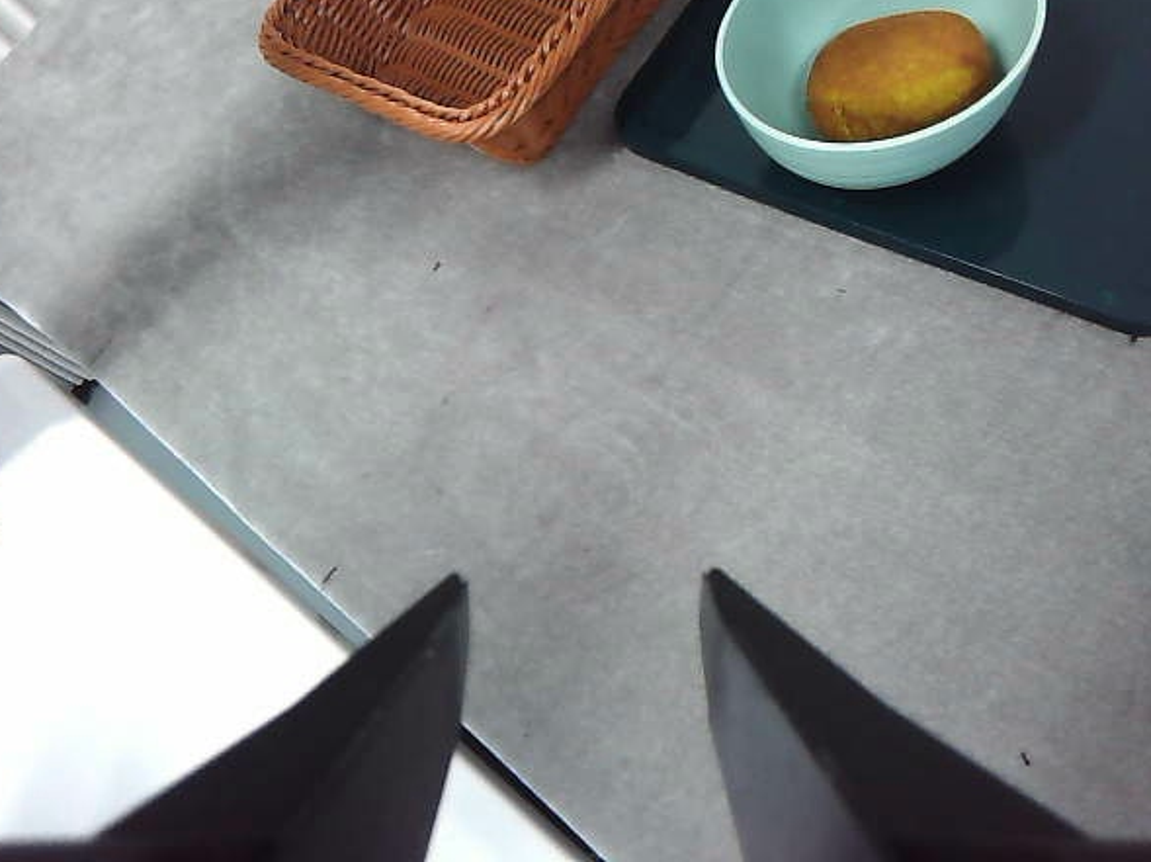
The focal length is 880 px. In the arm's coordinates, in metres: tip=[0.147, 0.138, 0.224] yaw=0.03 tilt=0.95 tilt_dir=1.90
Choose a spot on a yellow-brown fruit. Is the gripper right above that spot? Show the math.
Yellow-brown fruit: pixel (905, 75)
Where the gripper would land: (816, 772)
Error right in the image ≈ 0.071 m
Error up in the image ≈ 0.238 m
Image right, in the arm's axes = (cos(yaw), sin(yaw)) = (cos(0.03), sin(0.03)) = (1.000, 0.030)
Image up, in the arm's axes = (-sin(yaw), cos(yaw)) = (-0.030, 1.000)
Move = error right · image right + error up · image up = 0.071 · (1.000, 0.030) + 0.238 · (-0.030, 1.000) = (0.064, 0.240) m
Goal = tip + move = (0.147, 0.138) + (0.064, 0.240) = (0.211, 0.378) m
Distance to move = √(0.064² + 0.240²) = 0.248 m
Lined up (within 0.02 m)? 0.248 ≥ 0.02, so no
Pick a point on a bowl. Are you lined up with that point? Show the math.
Bowl: pixel (780, 63)
Where the gripper would land: (816, 772)
Error right in the image ≈ 0.024 m (measured parallel to the ground, though from here the point appears left of the landing spot)
Error up in the image ≈ 0.282 m
Image right, in the arm's axes = (cos(yaw), sin(yaw)) = (cos(0.03), sin(0.03)) = (1.000, 0.030)
Image up, in the arm's axes = (-sin(yaw), cos(yaw)) = (-0.030, 1.000)
Move = error right · image right + error up · image up = 0.024 · (1.000, 0.030) + 0.282 · (-0.030, 1.000) = (0.016, 0.283) m
Goal = tip + move = (0.147, 0.138) + (0.016, 0.283) = (0.163, 0.421) m
Distance to move = √(0.016² + 0.283²) = 0.283 m
Lined up (within 0.02 m)? 0.283 ≥ 0.02, so no
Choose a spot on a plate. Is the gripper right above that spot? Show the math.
Plate: pixel (1093, 215)
Where the gripper would land: (816, 772)
Error right in the image ≈ 0.127 m
Error up in the image ≈ 0.190 m
Image right, in the arm's axes = (cos(yaw), sin(yaw)) = (cos(0.03), sin(0.03)) = (1.000, 0.030)
Image up, in the arm's axes = (-sin(yaw), cos(yaw)) = (-0.030, 1.000)
Move = error right · image right + error up · image up = 0.127 · (1.000, 0.030) + 0.190 · (-0.030, 1.000) = (0.121, 0.194) m
Goal = tip + move = (0.147, 0.138) + (0.121, 0.194) = (0.268, 0.332) m
Distance to move = √(0.121² + 0.194²) = 0.229 m
Lined up (within 0.02 m)? 0.229 ≥ 0.02, so no
